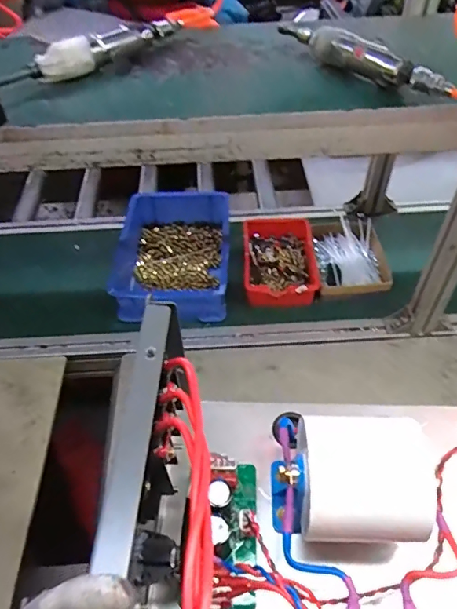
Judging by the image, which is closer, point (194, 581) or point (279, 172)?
point (194, 581)

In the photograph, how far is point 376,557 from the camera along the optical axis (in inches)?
12.03

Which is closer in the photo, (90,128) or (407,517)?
(407,517)

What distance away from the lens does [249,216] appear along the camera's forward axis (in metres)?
0.978

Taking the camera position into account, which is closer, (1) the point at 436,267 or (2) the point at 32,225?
(1) the point at 436,267

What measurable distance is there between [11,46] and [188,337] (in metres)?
0.551

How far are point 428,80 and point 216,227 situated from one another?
0.543m

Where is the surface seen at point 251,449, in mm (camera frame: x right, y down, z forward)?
(18, 112, 354)

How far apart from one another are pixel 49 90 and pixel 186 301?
370mm

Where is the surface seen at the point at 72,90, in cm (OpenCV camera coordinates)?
(-20.1, -27.6, 59.2)

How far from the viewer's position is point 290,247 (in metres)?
0.931

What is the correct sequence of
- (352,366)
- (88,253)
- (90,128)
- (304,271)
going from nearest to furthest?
(90,128) < (352,366) < (304,271) < (88,253)

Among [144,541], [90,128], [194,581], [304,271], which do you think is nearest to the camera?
[194,581]

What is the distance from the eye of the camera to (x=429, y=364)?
77.9cm

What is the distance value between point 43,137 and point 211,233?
1.612ft

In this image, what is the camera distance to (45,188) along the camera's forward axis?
138.1cm

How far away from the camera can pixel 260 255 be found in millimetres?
922

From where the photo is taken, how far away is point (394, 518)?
10.21 inches

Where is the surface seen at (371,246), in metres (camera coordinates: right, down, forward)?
(0.288, -0.117, 0.928)

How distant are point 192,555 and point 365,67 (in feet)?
1.923

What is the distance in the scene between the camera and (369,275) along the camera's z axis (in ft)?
2.964

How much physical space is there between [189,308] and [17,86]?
0.408 m

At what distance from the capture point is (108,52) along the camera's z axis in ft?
2.006
